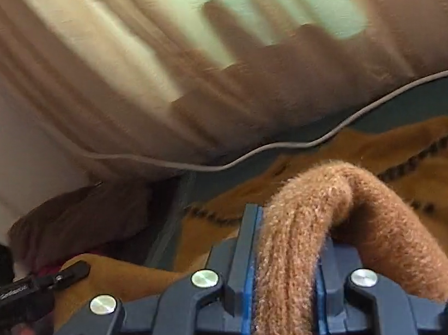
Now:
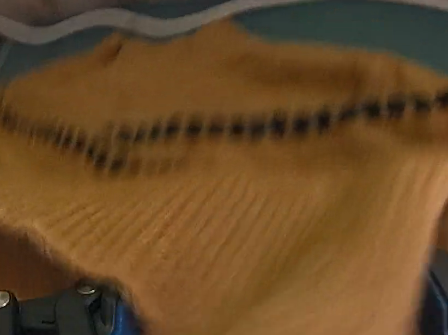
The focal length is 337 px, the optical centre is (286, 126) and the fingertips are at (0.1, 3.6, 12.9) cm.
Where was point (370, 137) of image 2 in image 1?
[436, 163]
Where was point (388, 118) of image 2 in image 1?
[441, 150]
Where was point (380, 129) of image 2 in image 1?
[439, 157]
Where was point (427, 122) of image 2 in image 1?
out of view
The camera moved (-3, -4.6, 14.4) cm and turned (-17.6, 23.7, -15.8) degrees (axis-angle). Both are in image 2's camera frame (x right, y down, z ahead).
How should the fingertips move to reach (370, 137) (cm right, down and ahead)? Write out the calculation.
Match in image 1: (436, 163)
Lens distortion: too large to triangulate
Depth ≈ 15.2 cm
Right of the camera = (x − centre x) × depth / focal length = (370 − 286) × 15.2 / 337 = 3.8 cm
Down from the camera = (y − centre y) × depth / focal length = (137 − 126) × 15.2 / 337 = 0.5 cm
Offset = (right, down, depth) − fingertips = (3.8, 0.5, 15.2) − (0.1, 3.6, 12.9) = (3.7, -3.1, 2.3) cm
Between the fingers? no
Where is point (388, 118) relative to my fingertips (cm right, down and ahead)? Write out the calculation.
Match in image 1: (441, 150)
Lens distortion: too large to triangulate
Depth ≈ 15.6 cm
Right of the camera ≈ 4.9 cm
Down from the camera ≈ -0.4 cm
Offset = (right, down, depth) − fingertips = (4.9, -0.4, 15.6) − (0.1, 3.6, 12.9) = (4.8, -4.0, 2.7) cm
Between the fingers? no
